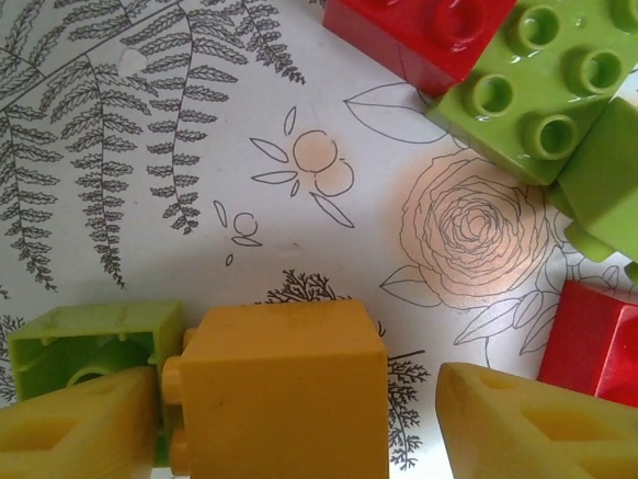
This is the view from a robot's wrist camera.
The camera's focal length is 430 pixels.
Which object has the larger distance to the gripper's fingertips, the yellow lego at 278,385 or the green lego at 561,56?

the green lego

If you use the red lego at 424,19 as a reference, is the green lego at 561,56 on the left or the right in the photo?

right

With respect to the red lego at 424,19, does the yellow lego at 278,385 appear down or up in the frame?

down

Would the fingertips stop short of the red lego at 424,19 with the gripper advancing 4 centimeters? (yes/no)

no

